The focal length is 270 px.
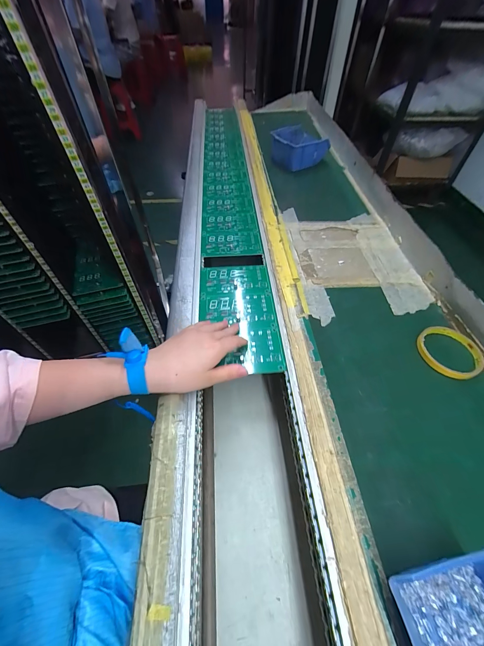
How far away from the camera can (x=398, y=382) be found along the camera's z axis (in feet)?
1.212

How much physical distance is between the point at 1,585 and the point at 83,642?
172mm

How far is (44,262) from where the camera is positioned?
2.065 ft

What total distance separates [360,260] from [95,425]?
0.718m

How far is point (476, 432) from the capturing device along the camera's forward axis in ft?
1.080

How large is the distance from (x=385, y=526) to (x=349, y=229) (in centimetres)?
52.3

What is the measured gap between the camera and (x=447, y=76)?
151.2cm

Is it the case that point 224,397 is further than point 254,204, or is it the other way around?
point 254,204

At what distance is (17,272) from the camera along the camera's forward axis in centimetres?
61.2

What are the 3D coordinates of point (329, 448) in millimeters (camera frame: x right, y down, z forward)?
(100, 143, 312)

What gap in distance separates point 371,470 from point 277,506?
14.9cm

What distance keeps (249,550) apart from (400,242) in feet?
1.937

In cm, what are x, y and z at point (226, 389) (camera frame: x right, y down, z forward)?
(-2.5, 11.0, 45.4)

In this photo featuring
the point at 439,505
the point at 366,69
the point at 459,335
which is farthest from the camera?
the point at 366,69

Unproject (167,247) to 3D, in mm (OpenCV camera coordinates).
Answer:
(-513, -519, 1882)

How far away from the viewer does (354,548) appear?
258 mm

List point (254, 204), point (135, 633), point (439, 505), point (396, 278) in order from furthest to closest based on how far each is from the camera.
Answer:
point (254, 204)
point (396, 278)
point (439, 505)
point (135, 633)

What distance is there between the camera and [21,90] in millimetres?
590

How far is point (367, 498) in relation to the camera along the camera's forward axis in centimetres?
28.4

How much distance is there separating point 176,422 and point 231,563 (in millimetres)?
192

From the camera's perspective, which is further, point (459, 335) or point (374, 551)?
point (459, 335)

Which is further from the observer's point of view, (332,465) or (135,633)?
(332,465)

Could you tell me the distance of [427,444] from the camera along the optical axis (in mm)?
322
